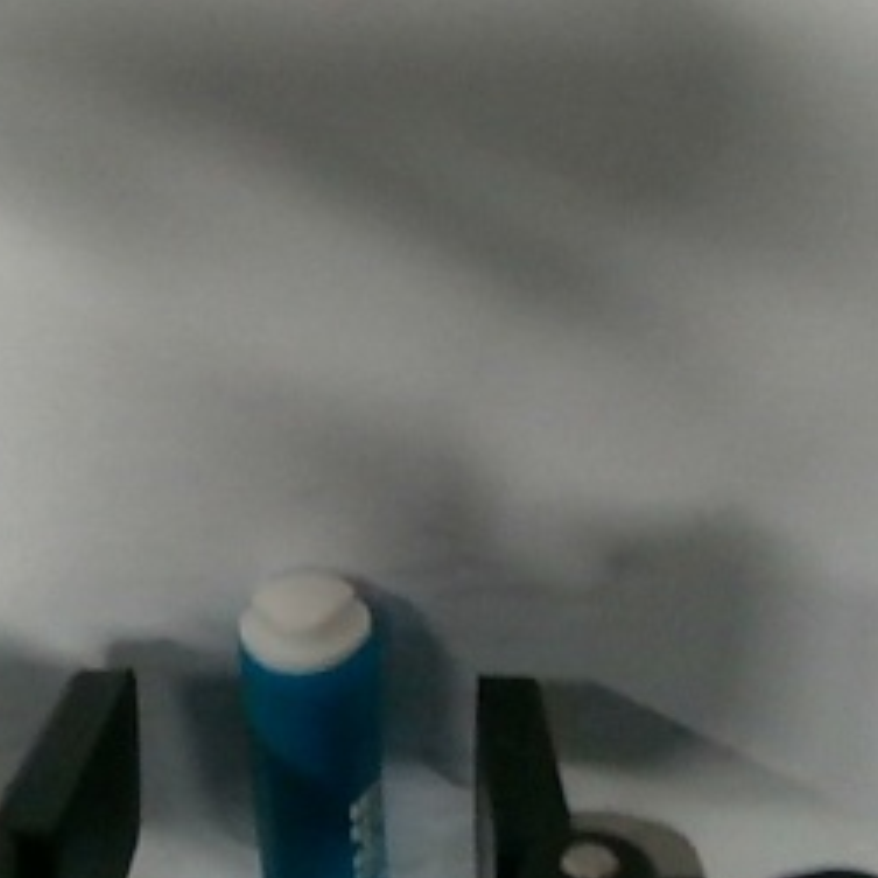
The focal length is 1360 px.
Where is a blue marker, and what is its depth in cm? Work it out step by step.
Location: (316, 823)
Opposite edges: (262, 836), (384, 833)
Span in the image = sqrt((384 - 262)^2 + (836 - 833)^2) = 122 px
Real span: about 1.4 cm
Depth = focal length * real span / span in the image = 1360 * 1.4 / 122 = 15.6 cm
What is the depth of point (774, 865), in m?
0.170
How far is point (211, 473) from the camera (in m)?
0.160
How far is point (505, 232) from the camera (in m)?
0.149
